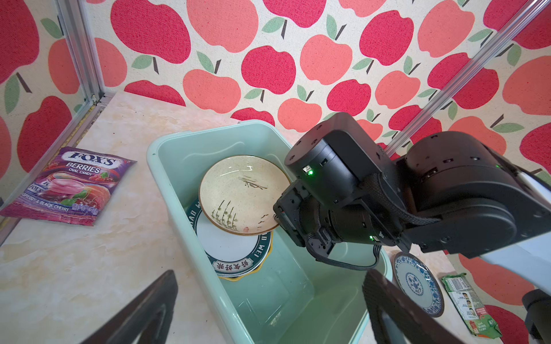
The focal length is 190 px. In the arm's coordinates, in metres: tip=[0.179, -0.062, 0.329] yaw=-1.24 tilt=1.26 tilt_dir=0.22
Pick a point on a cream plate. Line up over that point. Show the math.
Cream plate: at (238, 193)
Where the gripper would land: (222, 324)
Gap right in the image: about 0.009 m
Gap up in the image: about 0.206 m
Image right, in the arm's axes = (cos(yaw), sin(yaw)) = (cos(-1.24), sin(-1.24)) = (0.325, -0.946)
Image up, in the arm's axes = (-sin(yaw), cos(yaw)) = (0.946, 0.325)
Move = gap right * image right + gap up * image up = 0.009 * (0.325, -0.946) + 0.206 * (0.946, 0.325) = (0.198, 0.058) m
Goal = tip + move = (0.179, -0.062) + (0.198, 0.058) = (0.377, -0.004) m
Distance to move = sqrt(0.198^2 + 0.058^2) = 0.206 m
Already lined up (within 0.02 m)? 0.206 >= 0.02, so no
